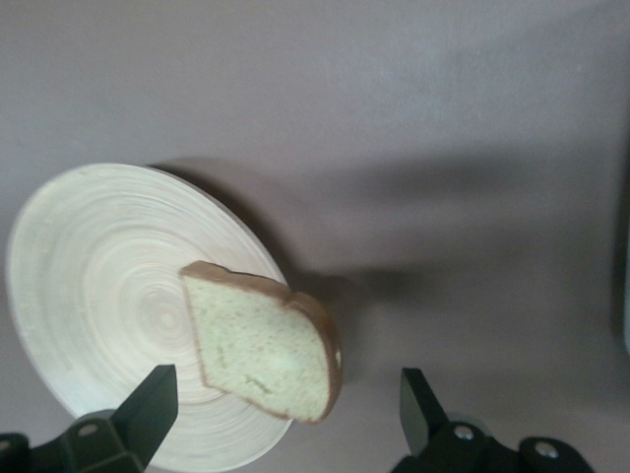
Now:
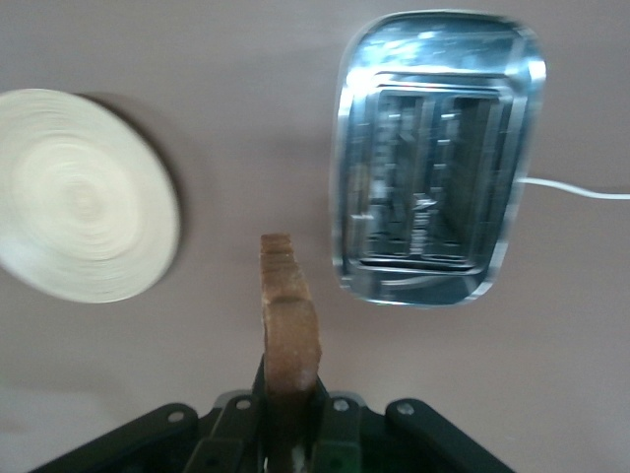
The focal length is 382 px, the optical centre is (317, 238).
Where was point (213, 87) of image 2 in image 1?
[359, 124]
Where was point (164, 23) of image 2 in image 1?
[277, 33]
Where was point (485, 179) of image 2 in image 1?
out of view
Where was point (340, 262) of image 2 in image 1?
out of view
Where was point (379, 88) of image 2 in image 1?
out of view
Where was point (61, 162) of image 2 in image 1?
[134, 265]
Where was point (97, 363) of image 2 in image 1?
out of view
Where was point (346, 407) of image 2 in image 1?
on the gripper
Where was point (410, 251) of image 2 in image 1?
out of view
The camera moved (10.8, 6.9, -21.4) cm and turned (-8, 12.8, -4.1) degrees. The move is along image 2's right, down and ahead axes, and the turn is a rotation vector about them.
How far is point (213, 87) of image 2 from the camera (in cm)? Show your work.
In image 1: (359, 124)
Lens distortion: small
Without the rotation = (359, 124) rotated by (8, -12.8, 4.1) degrees = (284, 64)
Parallax in x = 284 - 213 = 71 px
Pixels from centre = 284 - 317 = -33 px
Depth = (focal length * move right - pixels from centre * move ahead) / parallax = (382 * 10.8 - (-33) * (-21.4)) / 71 = (4125.6 - 706.2) / 71 = 3419.4 / 71 = 48.2 cm
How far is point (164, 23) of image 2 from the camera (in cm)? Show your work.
In image 1: (277, 33)
Lens distortion: small
Without the rotation = (277, 33) rotated by (8, -12.8, 4.1) degrees = (198, -61)
Parallax in y = -61 - 23 = -84 px
Pixels from centre = -61 - 238 = -299 px
Depth = (focal length * move down - pixels from centre * move ahead) / parallax = (382 * 6.9 - (-299) * (-21.4)) / (-84) = (2635.8 - 6398.6) / (-84) = -3762.8 / (-84) = 44.8 cm
